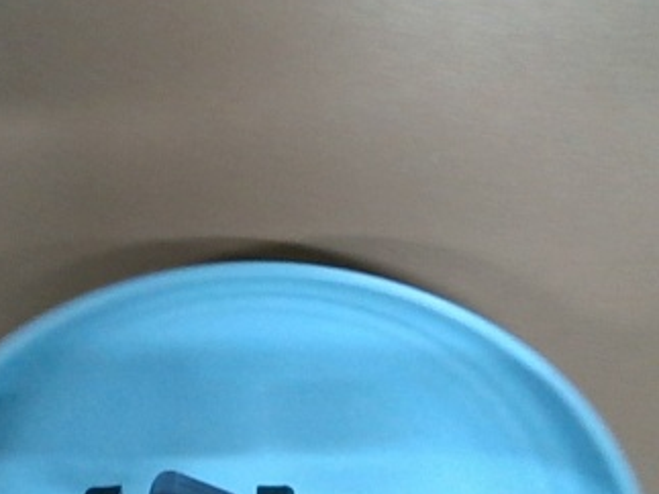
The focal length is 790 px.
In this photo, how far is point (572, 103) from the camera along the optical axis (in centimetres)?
19.3

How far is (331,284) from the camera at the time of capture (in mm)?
181

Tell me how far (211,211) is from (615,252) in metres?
0.101

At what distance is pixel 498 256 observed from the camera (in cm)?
20.3

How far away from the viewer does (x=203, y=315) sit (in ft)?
0.634

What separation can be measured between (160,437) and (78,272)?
0.161 feet

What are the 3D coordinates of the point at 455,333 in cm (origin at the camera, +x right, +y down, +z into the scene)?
(2.9, 2.1, 19.2)

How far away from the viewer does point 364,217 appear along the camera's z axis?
19.6cm

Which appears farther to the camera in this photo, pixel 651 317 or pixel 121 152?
pixel 651 317

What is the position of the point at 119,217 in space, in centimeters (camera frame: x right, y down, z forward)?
(-5.2, -0.7, 19.1)

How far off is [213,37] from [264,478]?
0.376 ft

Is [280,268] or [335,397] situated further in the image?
[335,397]

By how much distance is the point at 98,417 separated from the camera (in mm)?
202

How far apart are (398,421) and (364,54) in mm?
94

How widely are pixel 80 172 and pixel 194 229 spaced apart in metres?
0.031

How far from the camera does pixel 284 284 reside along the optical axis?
18.4 centimetres

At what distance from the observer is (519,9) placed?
18.5 cm

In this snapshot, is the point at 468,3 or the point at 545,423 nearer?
the point at 468,3

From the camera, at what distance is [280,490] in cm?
15.6

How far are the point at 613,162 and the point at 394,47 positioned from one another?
2.37 inches

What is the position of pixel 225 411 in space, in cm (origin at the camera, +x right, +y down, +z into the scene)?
(-2.7, 4.3, 20.5)
